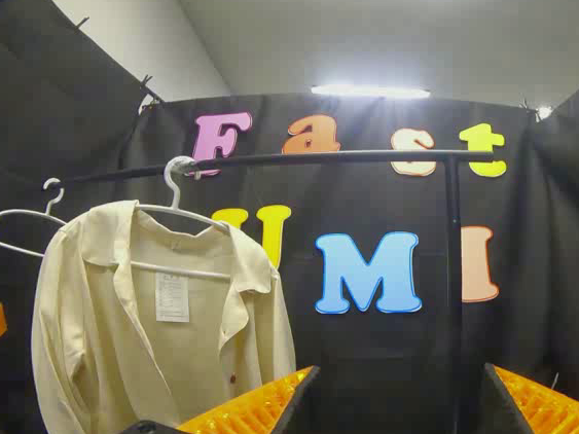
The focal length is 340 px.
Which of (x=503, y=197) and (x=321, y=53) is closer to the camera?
(x=503, y=197)

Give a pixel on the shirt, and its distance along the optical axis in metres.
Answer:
[155,337], 0.441 metres

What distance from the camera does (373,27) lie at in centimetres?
206.3

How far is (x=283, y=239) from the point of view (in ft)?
3.710

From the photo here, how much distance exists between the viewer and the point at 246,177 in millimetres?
1257

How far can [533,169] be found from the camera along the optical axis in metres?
1.004

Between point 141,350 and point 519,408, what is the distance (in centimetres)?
45.7

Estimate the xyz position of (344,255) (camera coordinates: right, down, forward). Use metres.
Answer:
(0.177, 0.143, 1.063)

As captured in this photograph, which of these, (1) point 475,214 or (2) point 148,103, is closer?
(1) point 475,214

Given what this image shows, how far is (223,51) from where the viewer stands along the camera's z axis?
2.572 metres

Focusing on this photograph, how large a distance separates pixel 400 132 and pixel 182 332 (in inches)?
43.48

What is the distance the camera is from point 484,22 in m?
1.684

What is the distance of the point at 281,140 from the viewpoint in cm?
128.8

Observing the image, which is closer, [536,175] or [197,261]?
[197,261]

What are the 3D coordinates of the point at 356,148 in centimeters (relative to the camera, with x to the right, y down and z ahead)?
(24.2, -29.5, 120.7)

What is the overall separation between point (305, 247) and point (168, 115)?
1000mm

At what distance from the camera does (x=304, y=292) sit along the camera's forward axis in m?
1.046

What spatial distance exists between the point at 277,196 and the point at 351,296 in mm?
475
